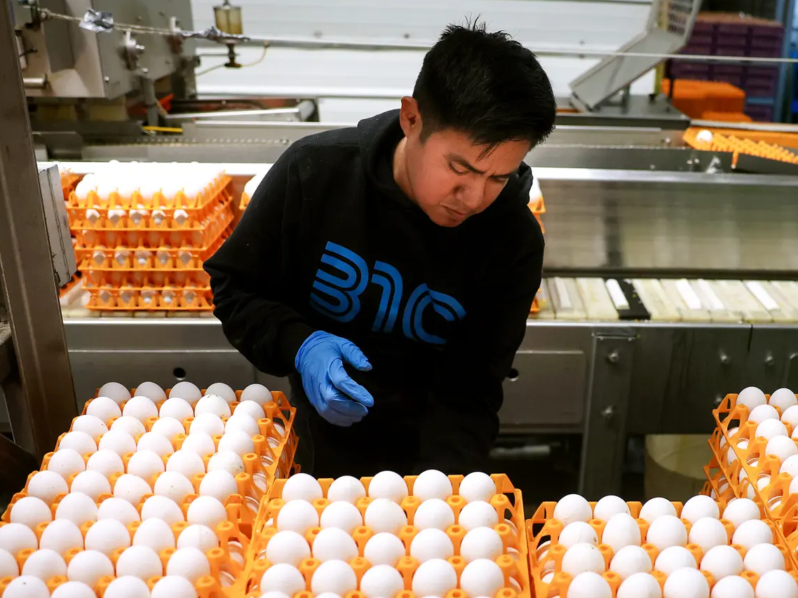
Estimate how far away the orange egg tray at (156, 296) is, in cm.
247.9
